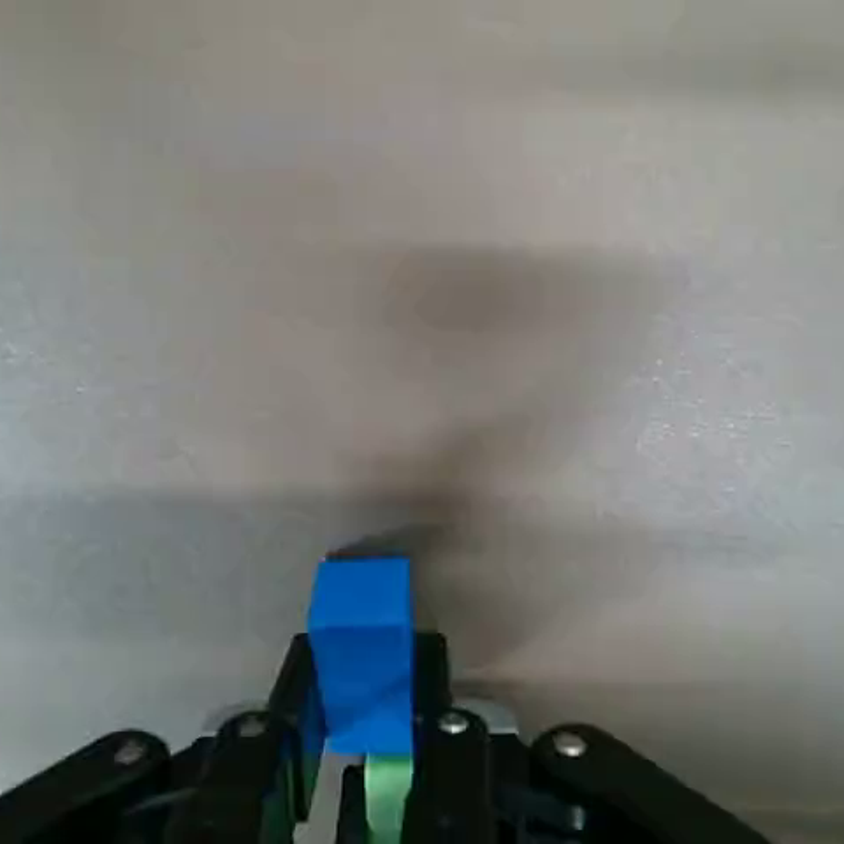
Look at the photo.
How wide is the blue cube located at <363, 642>, so I know how far to open the claw (centimeters)? Say it as you would aloud.
Answer:
two centimetres
what is distance of the blue cube located at <363, 642> to the camera
Report lengths in centimeters. Say it as you would aloud.
Answer:
twelve centimetres
How big is the blue cube located at <363, 642> along its longest side (centimeters)? Say it as you would aloud.
Answer:
four centimetres
Please report the distance between the lens and the green cube located at <384, 792>. Report lengths in centimeters. Say it as you would aloud.
Answer:
fourteen centimetres
